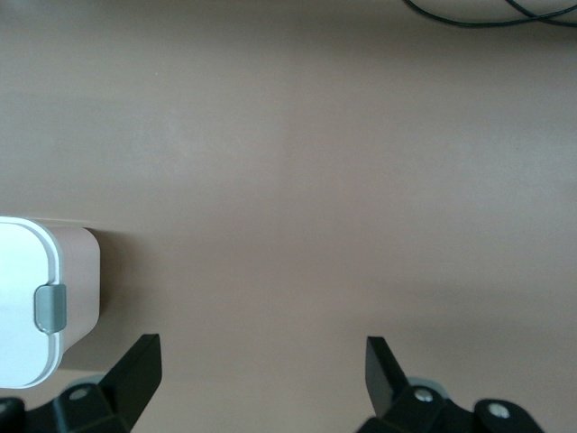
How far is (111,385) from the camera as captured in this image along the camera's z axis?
119 mm

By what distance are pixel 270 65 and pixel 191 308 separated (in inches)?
17.21

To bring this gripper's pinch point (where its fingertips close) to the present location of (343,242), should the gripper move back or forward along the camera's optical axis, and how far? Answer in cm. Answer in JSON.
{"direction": "forward", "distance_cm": 42.7}

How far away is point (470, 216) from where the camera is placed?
57.6 cm

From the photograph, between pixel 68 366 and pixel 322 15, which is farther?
pixel 68 366

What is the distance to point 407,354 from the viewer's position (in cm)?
59.6

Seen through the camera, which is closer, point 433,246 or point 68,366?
point 433,246

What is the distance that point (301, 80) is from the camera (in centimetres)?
57.7

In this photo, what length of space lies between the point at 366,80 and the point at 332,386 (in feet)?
1.720

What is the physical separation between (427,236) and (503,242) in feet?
0.410

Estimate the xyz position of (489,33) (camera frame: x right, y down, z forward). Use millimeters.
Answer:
(320, -296, 555)

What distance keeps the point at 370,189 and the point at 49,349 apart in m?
0.521

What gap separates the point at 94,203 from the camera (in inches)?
24.01

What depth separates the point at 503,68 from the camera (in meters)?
0.557

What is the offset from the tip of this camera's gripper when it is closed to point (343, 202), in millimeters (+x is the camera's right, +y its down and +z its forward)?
(98, -86, 422)

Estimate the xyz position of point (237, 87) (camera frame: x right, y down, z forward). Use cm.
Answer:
(-8.9, -21.9, 58.3)

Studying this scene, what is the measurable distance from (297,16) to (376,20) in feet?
0.425

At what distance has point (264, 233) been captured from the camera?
597 mm

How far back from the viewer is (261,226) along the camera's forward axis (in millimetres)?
596

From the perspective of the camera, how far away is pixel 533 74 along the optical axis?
1.823ft

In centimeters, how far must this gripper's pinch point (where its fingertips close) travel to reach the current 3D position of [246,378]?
50.9

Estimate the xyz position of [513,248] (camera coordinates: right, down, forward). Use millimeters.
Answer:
(370, 51, 575)

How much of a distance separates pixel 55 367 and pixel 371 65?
651 mm

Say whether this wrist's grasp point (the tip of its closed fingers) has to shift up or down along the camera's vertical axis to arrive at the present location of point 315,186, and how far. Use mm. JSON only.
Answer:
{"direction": "up", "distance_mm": 113}
